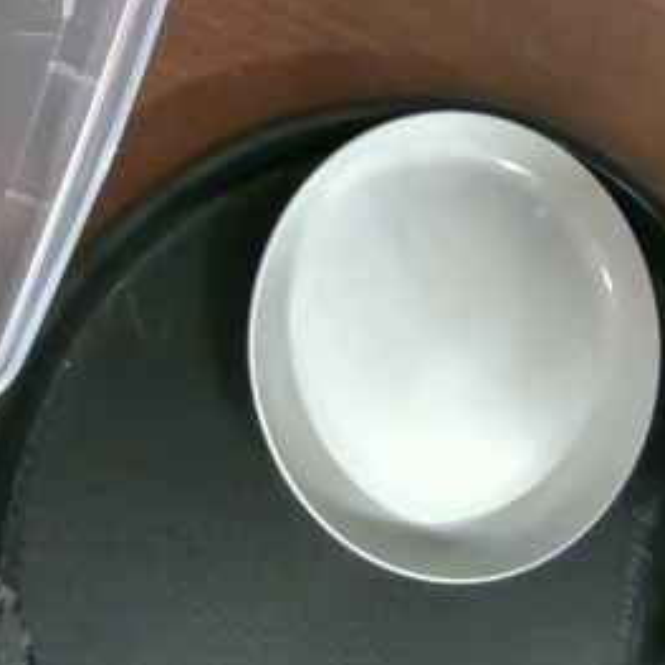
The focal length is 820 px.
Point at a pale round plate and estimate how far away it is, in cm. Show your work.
Location: (456, 324)
Endpoints: (455, 112), (455, 582)
Apparent size = 582 - 112 = 470 px
Actual size ~ 19.1 cm
Distance from the camera = focal length * actual size / apparent size = 820 * 19.1 / 470 = 33.3 cm
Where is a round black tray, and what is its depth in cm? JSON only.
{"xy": [246, 658], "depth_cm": 30.0}
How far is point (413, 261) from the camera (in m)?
0.34
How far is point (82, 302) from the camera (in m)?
0.28
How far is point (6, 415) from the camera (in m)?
0.26
